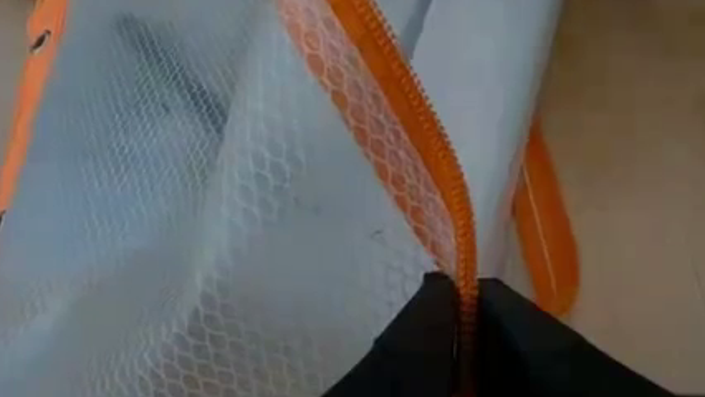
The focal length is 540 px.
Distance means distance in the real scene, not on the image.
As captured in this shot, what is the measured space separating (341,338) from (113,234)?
13.2cm

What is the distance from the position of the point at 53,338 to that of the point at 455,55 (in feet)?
0.59

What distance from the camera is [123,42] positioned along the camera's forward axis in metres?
0.26

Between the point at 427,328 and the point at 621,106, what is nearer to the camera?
the point at 427,328

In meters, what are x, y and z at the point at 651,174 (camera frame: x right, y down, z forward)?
(0.106, -0.009, 0.180)

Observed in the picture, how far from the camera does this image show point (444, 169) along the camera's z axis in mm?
107

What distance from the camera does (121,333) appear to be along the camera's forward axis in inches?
7.55

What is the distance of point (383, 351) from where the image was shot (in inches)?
2.72

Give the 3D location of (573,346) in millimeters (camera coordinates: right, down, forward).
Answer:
(29, 20, 68)

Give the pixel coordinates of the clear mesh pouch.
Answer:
(199, 199)

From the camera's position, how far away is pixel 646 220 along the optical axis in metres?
0.17

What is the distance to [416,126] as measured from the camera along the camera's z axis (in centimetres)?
10.7

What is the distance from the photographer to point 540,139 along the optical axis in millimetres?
199

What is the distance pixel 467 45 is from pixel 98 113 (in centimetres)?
17.2

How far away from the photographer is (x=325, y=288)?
131 mm

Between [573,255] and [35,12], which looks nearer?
[573,255]

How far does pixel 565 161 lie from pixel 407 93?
11.0cm

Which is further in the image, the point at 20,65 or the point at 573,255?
the point at 20,65
